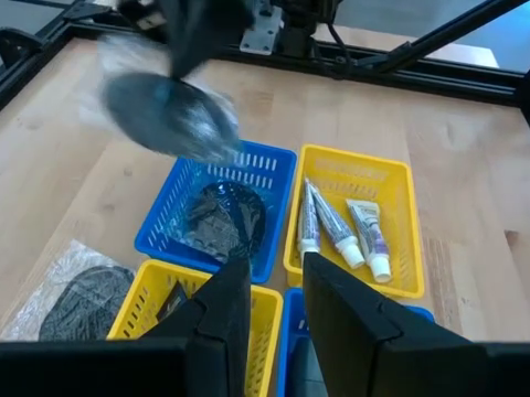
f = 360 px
Operator: Please estimate how far the yellow tray @ (x=399, y=175) lies ahead of the gripper tips along its pointing axis. Round it.
Robot: about 26 centimeters
Operator: Relative to the gripper, how far over to the left or right is the yellow tray @ (x=399, y=175)? Round it.
Robot: right 15 centimeters
